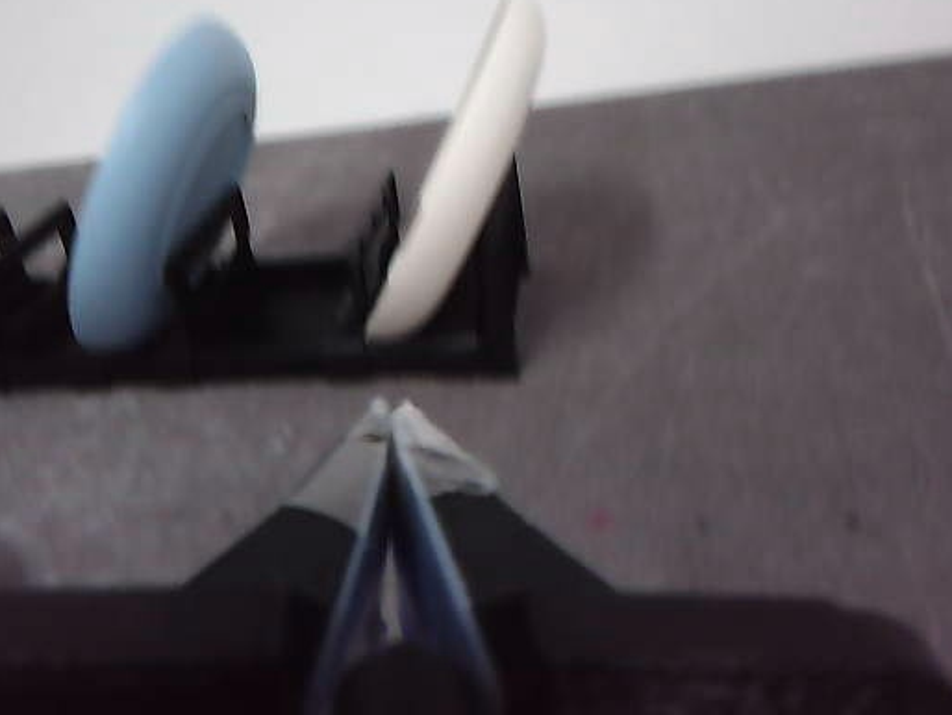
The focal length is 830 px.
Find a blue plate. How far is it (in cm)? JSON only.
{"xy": [182, 141], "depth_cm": 39.4}
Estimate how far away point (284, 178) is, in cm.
73.8
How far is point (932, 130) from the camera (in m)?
0.59
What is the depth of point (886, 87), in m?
0.67
